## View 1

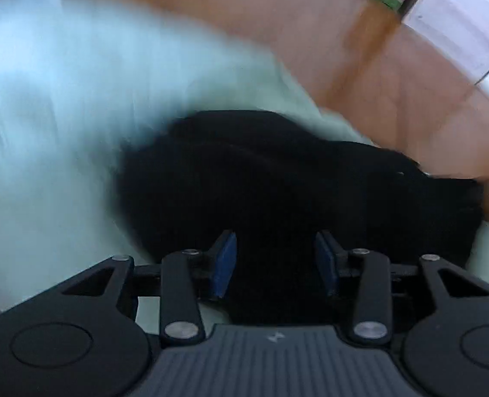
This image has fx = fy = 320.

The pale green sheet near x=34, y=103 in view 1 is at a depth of 30 cm.
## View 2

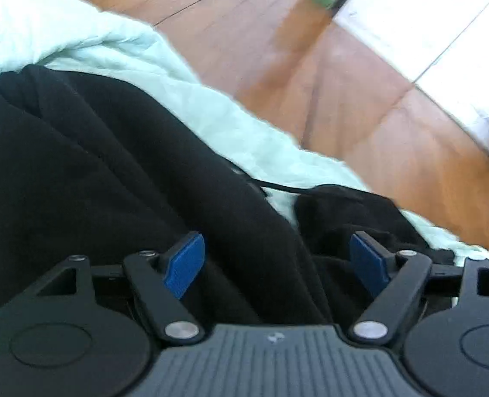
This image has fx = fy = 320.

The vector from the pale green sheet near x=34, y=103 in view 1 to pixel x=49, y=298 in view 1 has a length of 33 cm.
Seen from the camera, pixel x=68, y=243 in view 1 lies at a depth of 29 cm.
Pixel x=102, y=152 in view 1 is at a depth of 34 cm.
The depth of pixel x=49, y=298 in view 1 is 7 cm.
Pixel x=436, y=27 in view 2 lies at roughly 98 cm from the camera.
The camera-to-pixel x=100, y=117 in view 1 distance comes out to 35 cm.
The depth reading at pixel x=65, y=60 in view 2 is 33 cm.
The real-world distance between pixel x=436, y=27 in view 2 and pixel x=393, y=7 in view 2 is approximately 20 cm.
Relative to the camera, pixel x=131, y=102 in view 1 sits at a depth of 39 cm.
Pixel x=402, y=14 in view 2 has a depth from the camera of 101 cm.
